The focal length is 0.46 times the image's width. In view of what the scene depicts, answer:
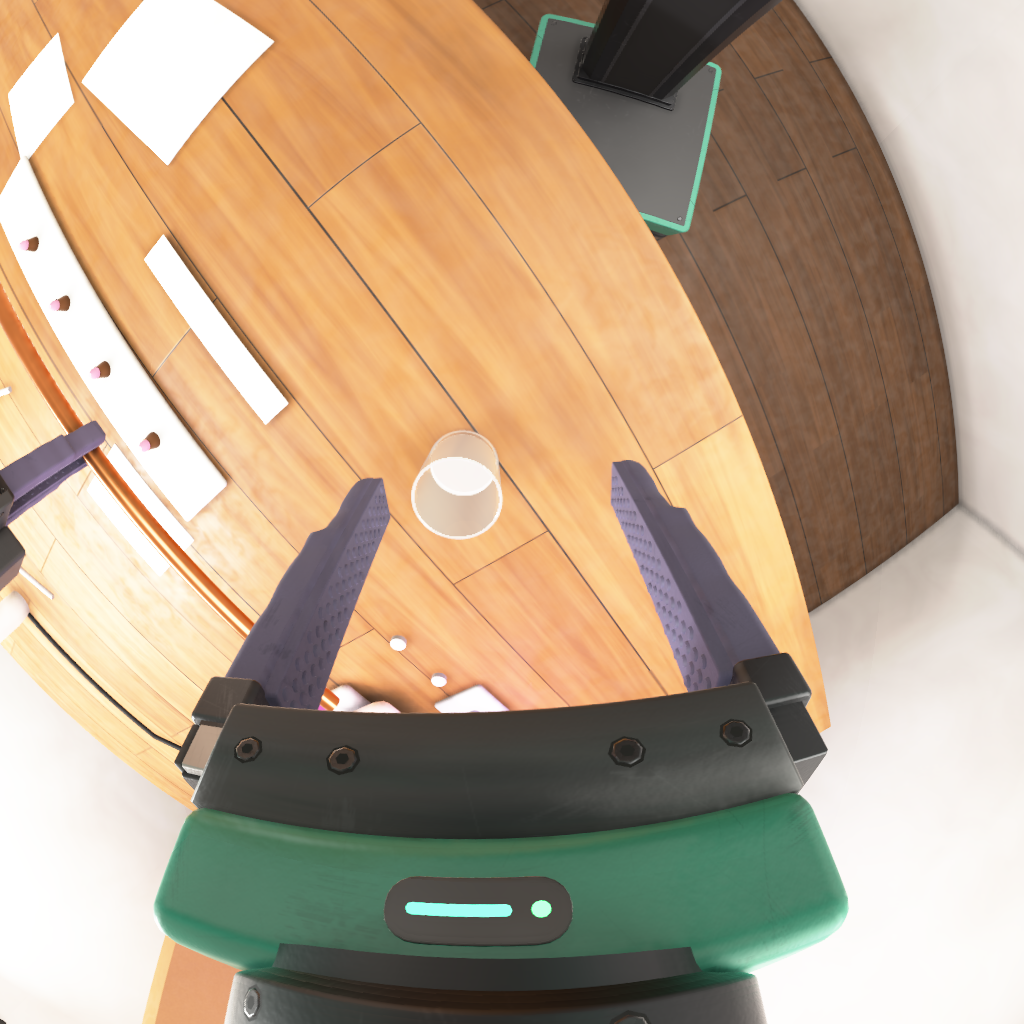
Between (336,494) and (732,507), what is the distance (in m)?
0.477

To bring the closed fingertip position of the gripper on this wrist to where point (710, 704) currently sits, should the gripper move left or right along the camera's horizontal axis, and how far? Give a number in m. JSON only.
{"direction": "right", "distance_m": 0.033}

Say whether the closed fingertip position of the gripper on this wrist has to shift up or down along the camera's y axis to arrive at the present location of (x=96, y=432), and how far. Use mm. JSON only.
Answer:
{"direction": "up", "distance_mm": 48}

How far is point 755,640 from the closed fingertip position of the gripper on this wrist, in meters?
0.107

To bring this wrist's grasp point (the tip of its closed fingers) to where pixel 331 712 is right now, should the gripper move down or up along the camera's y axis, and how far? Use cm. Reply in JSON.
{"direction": "down", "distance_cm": 3.7}

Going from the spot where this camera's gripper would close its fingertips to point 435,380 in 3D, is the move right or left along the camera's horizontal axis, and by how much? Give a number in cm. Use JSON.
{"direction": "left", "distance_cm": 7.3}

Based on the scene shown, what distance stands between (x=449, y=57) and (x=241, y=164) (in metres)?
0.237

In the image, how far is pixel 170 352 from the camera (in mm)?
431

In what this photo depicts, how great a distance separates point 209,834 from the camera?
41 mm

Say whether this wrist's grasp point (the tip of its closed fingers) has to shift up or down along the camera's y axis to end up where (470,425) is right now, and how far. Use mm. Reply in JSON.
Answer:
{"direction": "up", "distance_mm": 83}

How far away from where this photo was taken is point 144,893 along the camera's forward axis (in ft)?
2.975

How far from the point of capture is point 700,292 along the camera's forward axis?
3.568 feet

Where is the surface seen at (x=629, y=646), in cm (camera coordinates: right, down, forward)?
(16.8, 19.3, 64.5)

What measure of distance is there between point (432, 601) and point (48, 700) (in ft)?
5.630

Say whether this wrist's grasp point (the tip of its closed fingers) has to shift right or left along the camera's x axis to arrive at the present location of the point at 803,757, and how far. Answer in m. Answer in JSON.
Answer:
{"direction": "right", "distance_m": 0.050}

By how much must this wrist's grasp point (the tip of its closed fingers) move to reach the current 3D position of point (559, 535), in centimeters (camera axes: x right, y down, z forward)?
(6.1, 3.6, 38.7)

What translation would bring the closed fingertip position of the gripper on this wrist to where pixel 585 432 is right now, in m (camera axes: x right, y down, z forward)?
(0.083, -0.077, 0.328)

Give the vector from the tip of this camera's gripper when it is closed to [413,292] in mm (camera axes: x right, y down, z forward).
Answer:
(-92, -207, 255)

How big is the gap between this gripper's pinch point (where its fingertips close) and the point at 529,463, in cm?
34.7

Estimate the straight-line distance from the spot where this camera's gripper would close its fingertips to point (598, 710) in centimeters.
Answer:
11.5
